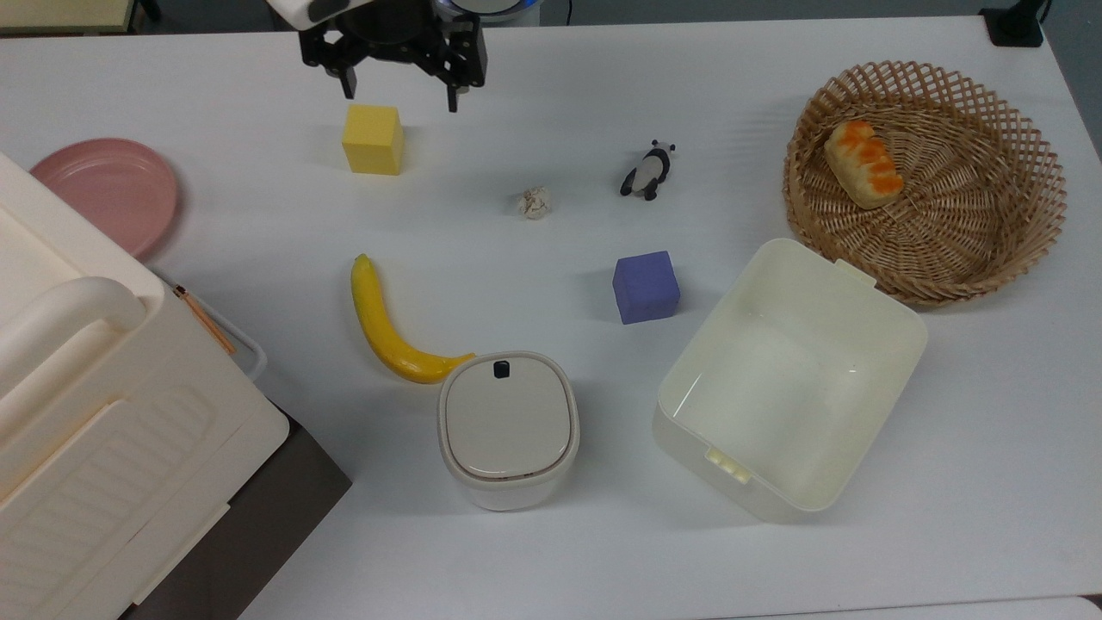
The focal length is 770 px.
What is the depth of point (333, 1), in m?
0.50
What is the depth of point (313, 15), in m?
0.50
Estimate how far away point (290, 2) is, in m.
0.49
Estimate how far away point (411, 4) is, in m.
0.55
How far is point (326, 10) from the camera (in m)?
0.51
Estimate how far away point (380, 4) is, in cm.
53.6
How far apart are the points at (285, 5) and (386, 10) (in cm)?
7.8
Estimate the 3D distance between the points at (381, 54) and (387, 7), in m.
0.09
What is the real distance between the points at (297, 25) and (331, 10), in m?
0.03
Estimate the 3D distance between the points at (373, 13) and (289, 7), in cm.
7.2
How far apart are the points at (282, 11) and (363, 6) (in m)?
0.07
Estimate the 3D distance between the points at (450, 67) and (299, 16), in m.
0.18
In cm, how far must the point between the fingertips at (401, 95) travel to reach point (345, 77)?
5.3
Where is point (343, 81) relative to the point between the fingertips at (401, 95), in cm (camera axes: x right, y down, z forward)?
-4.5, -0.4, -2.9
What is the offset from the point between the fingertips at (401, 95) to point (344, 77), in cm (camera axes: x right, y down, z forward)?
-4.2, -0.5, -3.4
